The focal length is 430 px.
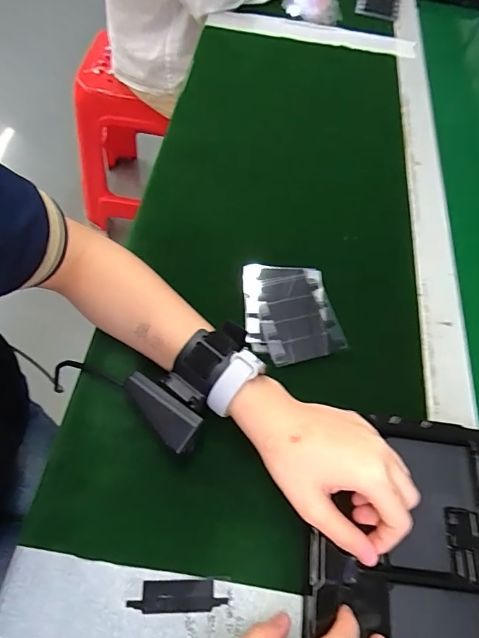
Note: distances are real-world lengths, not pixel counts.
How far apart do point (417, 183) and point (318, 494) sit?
1.341ft

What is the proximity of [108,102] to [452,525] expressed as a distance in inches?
42.64

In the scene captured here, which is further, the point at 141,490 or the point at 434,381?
the point at 434,381

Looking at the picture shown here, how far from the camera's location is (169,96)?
0.90 meters

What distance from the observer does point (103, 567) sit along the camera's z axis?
29.9cm

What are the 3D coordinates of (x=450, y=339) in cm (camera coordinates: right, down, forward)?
(20.7, 2.1, 42.3)

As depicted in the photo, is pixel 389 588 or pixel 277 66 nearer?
pixel 389 588

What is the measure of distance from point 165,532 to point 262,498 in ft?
0.24

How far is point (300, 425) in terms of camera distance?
0.985ft

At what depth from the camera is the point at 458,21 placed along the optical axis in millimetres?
797

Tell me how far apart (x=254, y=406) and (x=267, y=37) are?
0.62 meters

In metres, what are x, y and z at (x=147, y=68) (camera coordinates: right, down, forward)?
(-0.185, -0.502, 0.866)

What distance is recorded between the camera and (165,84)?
0.88 metres

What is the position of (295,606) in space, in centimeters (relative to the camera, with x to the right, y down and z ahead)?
(3.9, 19.9, 29.9)

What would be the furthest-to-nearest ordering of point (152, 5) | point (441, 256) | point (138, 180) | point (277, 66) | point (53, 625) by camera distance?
1. point (138, 180)
2. point (152, 5)
3. point (277, 66)
4. point (441, 256)
5. point (53, 625)

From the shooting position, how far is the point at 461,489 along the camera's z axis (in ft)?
1.08

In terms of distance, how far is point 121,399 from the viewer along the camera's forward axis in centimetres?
35.5

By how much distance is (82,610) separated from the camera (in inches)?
11.24

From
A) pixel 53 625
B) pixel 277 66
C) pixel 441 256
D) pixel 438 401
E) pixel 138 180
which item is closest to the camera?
pixel 53 625

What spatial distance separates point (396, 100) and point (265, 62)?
21.2 cm

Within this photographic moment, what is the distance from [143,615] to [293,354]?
226 millimetres

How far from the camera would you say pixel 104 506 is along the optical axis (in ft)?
1.04

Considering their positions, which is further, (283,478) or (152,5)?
(152,5)
